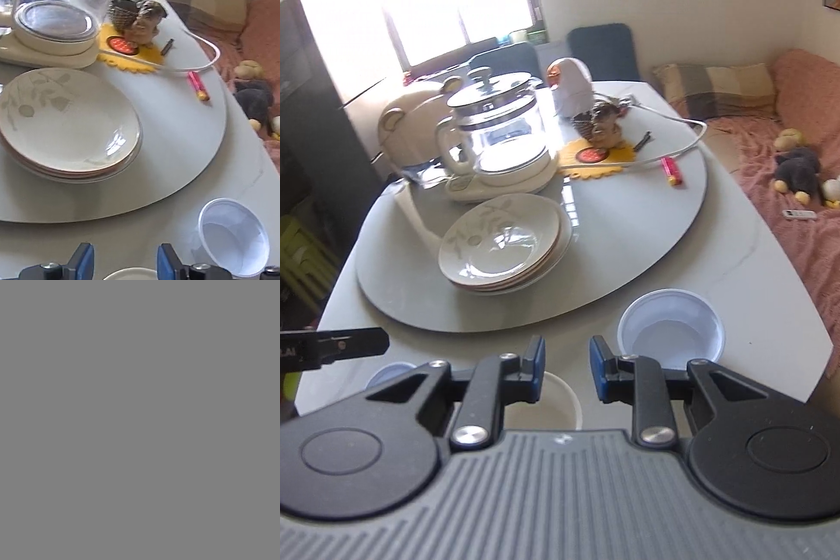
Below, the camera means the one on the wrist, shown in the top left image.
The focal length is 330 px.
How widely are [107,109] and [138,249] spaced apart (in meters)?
0.197

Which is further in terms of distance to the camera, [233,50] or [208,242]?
[233,50]

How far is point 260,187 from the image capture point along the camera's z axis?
1.888 ft

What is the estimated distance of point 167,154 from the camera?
0.510 meters

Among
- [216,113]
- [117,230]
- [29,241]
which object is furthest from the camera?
[216,113]

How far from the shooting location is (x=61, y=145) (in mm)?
404

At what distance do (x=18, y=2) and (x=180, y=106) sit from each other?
0.336 meters

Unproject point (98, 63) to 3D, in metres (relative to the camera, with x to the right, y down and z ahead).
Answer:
(-0.076, -0.143, 0.606)

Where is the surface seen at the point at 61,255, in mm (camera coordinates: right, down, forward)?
(-89, 131, 357)

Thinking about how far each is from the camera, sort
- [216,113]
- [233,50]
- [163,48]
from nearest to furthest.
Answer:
1. [216,113]
2. [163,48]
3. [233,50]

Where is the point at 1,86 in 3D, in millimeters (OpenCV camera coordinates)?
(-210, -86, 477)

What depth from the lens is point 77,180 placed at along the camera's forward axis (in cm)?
37.9

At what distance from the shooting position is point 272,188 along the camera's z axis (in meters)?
0.592

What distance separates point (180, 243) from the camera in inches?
16.96

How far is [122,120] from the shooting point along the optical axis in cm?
45.1

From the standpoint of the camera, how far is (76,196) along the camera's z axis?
399 millimetres

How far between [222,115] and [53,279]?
58.8 cm

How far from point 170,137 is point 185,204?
115 millimetres

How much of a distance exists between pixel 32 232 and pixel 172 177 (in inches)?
8.49

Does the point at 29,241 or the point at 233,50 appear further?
the point at 233,50

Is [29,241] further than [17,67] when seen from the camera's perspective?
No

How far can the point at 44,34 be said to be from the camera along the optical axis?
0.501 m

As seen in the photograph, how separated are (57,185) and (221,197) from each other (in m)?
0.266
